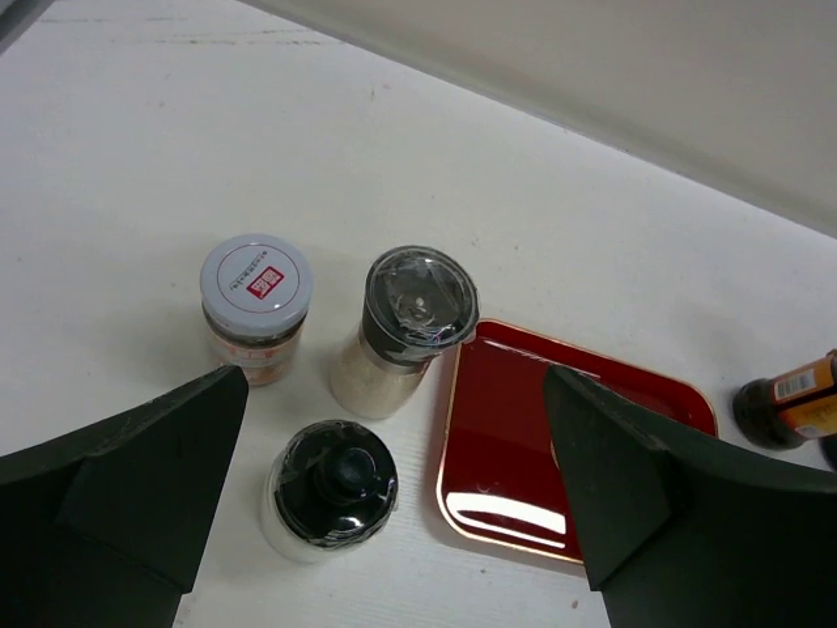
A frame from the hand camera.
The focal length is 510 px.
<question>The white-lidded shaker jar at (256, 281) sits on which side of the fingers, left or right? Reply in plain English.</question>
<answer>To line up with the white-lidded shaker jar at (256, 281), the gripper must shift left.</answer>
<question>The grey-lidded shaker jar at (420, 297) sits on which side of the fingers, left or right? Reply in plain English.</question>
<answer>To line up with the grey-lidded shaker jar at (420, 297), the gripper must shift right.</answer>
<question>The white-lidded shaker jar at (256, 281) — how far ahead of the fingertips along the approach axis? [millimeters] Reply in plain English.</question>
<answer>The white-lidded shaker jar at (256, 281) lies ahead of the gripper tips, along the gripper axis, by 114 mm.</answer>
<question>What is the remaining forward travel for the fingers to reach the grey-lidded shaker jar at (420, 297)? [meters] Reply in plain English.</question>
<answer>Along where the gripper points, the separation between its tips and the grey-lidded shaker jar at (420, 297) is 0.096 m.</answer>
